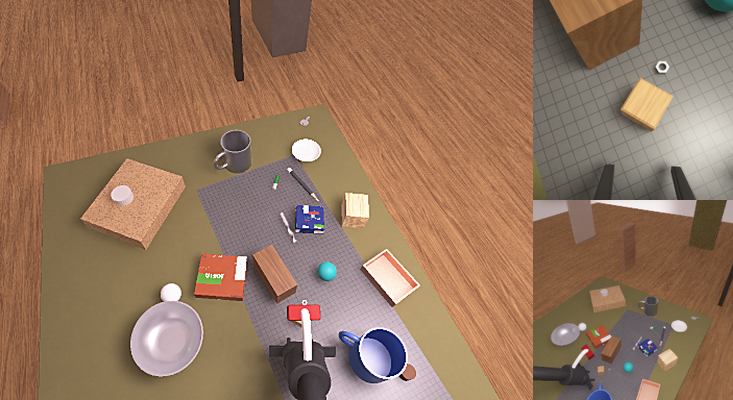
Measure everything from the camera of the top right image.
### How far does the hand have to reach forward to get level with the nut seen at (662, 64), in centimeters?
5.8 cm

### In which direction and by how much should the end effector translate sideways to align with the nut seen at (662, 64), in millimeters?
Right by 17 mm

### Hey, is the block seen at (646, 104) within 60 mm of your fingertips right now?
Yep

